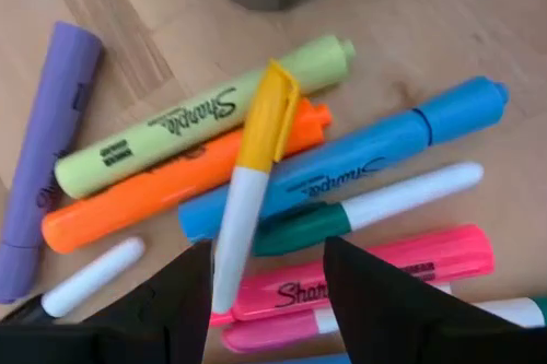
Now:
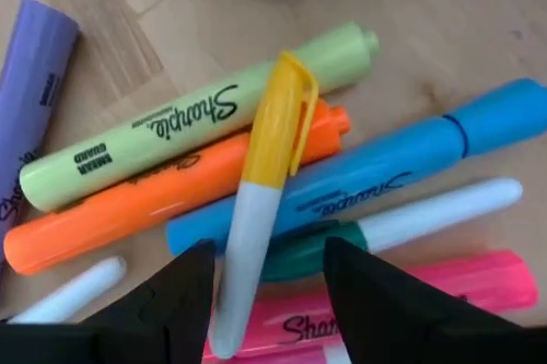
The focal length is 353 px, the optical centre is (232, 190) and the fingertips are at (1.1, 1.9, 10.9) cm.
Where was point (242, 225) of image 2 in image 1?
[235, 211]
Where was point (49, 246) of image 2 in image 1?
[80, 228]
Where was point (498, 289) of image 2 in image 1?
[462, 257]
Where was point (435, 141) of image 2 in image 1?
[404, 131]
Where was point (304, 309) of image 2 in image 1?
[296, 278]
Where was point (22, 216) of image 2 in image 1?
[57, 203]
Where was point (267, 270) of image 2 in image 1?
[261, 246]
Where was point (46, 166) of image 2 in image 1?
[76, 160]
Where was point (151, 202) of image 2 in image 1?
[165, 189]
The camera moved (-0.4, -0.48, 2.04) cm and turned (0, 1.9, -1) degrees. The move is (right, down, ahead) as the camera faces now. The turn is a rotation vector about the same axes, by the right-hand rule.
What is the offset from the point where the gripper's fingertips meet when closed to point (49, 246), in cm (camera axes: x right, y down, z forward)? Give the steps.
Match in image 1: (80, 228)
Lens distortion: small
Without the rotation = (80, 228) rotated by (0, -1.9, 1) degrees = (65, 226)
Shift in y = 226 − 246 = -20 px
Pixels from centre = 226 − 190 = 36 px
Depth = (focal length × move down − pixels from centre × move ahead) / shift = (353 × (-0.48) − 36 × 2.04) / (-20) = (-169.44 − 73.44) / (-20) = -242.88 / (-20) = 12.1 cm
Right of the camera = (x − centre x) × depth / focal length = (49 − 232) × 12.1 / 353 = -6.3 cm
Down from the camera = (y − centre y) × depth / focal length = (246 − 190) × 12.1 / 353 = 1.9 cm
From the fingertips = (right, down, depth) − fingertips = (-6.3, 1.9, 12.1) − (1.1, 1.9, 10.9) = (-7.4, 0.0, 1.2) cm
Between the fingers? no
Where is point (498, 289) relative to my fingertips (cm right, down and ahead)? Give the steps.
Match in image 1: (462, 257)
Lens distortion: small
Without the rotation = (462, 257) rotated by (0, -1.9, 1) degrees = (445, 259)
Shift in x = 445 − 498 = -53 px
Pixels from centre = 445 − 232 = 213 px
Depth = (focal length × move right − pixels from centre × move ahead) / shift = (353 × (-0.4) − 213 × 2.04) / (-53) = (-141.2 − 434.52) / (-53) = -575.72 / (-53) = 10.9 cm
Right of the camera = (x − centre x) × depth / focal length = (498 − 232) × 10.9 / 353 = 8.2 cm
Down from the camera = (y − centre y) × depth / focal length = (289 − 190) × 10.9 / 353 = 3.1 cm
From the fingertips = (right, down, depth) − fingertips = (8.2, 3.1, 10.9) − (1.1, 1.9, 10.9) = (7.1, 1.2, 0.0) cm
Between the fingers? no
